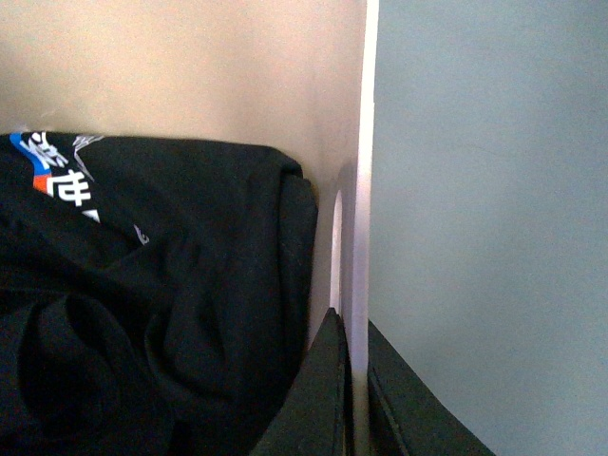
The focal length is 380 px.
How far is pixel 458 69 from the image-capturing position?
458mm

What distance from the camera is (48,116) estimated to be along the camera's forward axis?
0.248 metres

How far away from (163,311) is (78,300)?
0.165 ft

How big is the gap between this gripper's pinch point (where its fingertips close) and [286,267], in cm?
12.0

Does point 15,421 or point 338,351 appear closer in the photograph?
point 338,351

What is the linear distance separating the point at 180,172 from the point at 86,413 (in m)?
0.157

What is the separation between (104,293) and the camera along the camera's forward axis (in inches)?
9.85

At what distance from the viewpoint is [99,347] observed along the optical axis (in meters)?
0.231

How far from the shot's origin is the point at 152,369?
0.219m

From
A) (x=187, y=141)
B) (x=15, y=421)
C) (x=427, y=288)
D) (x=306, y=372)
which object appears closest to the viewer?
(x=306, y=372)

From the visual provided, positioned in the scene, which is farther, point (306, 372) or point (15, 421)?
point (15, 421)

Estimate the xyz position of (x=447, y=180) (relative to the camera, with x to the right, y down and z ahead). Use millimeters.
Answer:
(158, -57, 417)

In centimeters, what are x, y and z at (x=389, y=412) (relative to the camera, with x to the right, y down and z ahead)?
(1.5, 3.2, 6.6)

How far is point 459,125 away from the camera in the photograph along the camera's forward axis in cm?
43.7

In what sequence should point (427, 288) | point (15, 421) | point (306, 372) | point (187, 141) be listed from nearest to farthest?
1. point (306, 372)
2. point (15, 421)
3. point (187, 141)
4. point (427, 288)

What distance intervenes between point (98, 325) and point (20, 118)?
0.490 ft

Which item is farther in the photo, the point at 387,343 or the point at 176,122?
the point at 176,122

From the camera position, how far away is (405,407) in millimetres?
66

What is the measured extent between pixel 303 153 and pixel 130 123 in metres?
0.117

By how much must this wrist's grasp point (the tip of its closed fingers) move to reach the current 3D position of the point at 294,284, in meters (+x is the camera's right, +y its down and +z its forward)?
(-0.014, 0.007, 0.117)

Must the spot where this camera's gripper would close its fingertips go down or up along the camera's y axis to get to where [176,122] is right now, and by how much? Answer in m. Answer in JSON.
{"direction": "up", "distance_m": 0.094}

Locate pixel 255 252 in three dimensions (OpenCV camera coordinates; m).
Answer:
(-0.028, 0.011, 0.216)

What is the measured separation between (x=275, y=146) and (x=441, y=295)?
23.9cm

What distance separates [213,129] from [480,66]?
37.6 centimetres

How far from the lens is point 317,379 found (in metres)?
0.072

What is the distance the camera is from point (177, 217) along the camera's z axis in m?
0.252

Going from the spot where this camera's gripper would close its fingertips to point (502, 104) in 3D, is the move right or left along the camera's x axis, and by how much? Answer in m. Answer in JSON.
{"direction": "right", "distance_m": 0.227}
